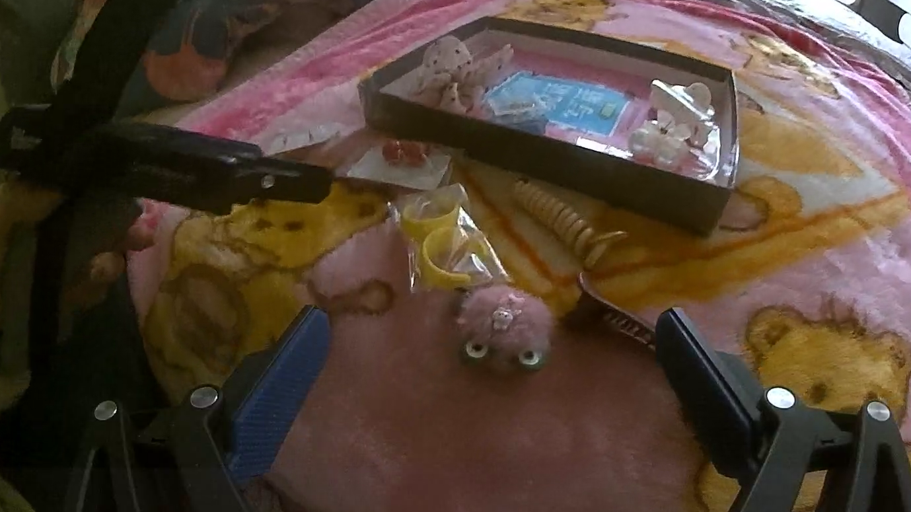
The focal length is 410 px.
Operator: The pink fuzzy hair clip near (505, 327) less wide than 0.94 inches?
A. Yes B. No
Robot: B
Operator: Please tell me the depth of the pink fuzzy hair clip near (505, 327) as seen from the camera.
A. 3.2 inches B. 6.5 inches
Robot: B
